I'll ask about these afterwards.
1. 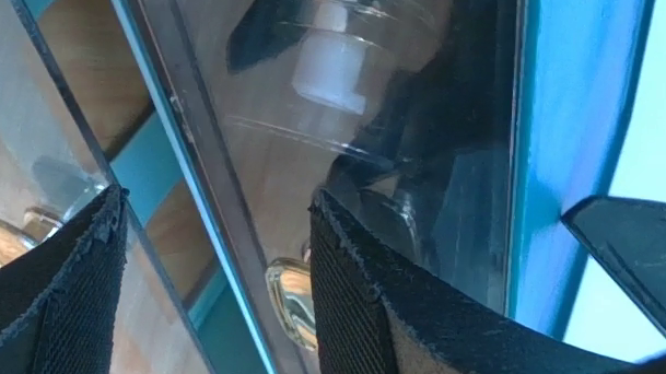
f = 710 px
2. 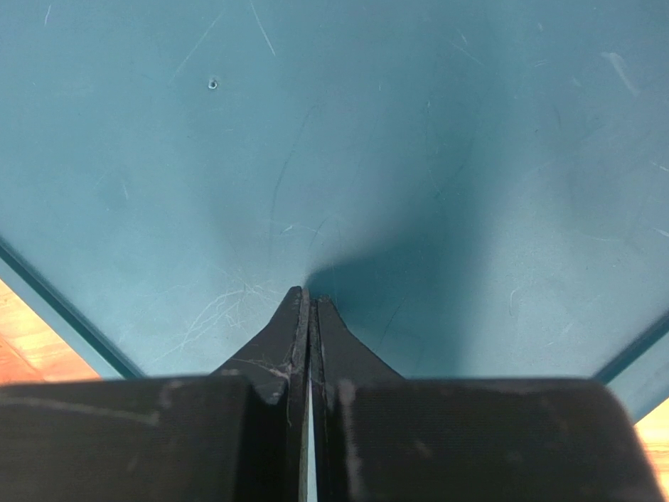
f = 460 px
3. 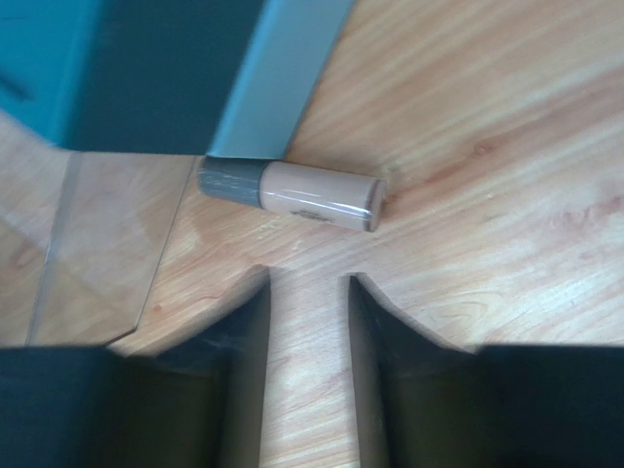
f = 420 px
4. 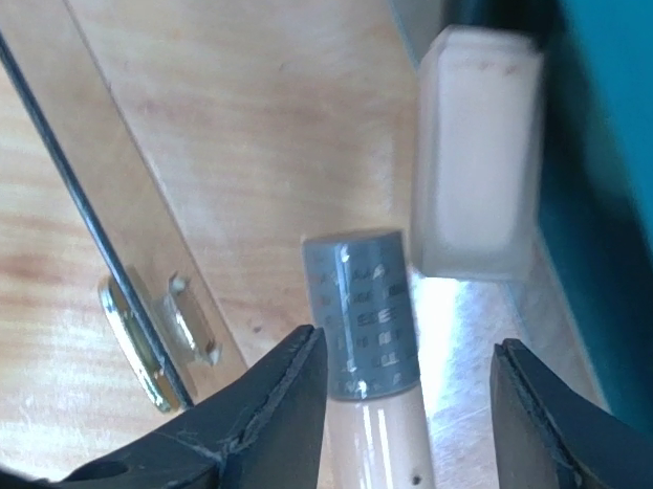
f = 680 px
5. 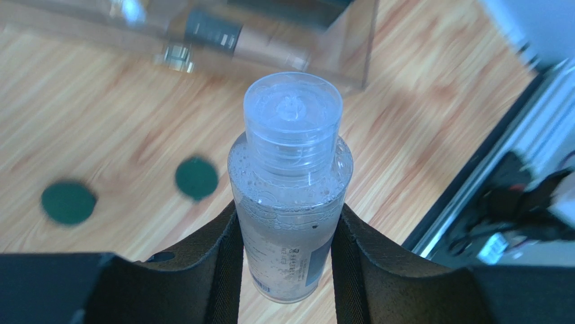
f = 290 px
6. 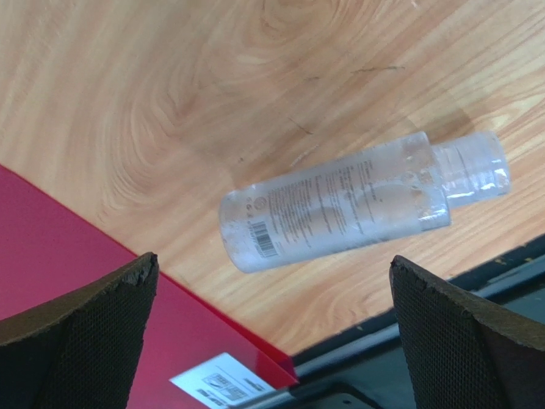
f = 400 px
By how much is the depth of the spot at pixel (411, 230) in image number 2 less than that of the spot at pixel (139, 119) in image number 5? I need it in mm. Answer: 212
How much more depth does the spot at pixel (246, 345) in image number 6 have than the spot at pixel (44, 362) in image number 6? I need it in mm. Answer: 210
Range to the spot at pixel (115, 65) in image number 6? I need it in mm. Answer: 168
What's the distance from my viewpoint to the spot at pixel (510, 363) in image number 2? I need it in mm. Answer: 138
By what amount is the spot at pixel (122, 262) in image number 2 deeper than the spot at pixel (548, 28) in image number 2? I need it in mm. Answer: 43
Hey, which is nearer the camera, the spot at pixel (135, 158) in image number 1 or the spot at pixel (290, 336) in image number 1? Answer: spot at pixel (290, 336) in image number 1
